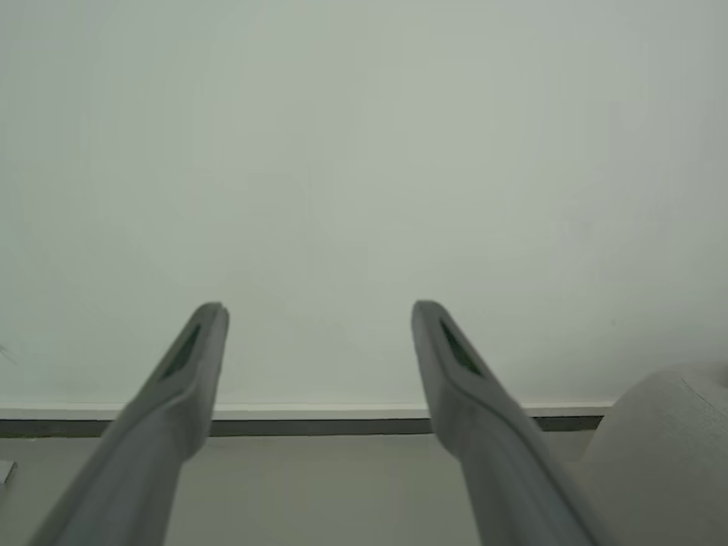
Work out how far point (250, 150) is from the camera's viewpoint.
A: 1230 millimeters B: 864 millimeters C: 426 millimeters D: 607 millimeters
D
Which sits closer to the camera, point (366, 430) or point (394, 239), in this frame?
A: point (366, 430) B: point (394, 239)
B
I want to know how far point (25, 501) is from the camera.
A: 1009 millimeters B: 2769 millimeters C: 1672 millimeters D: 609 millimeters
D
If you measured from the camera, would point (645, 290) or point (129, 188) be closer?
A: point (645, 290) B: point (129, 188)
B
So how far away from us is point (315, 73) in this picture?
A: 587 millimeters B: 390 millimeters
A
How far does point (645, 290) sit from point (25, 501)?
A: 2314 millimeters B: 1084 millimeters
B
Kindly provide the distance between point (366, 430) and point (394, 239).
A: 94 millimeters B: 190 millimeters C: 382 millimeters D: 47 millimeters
C
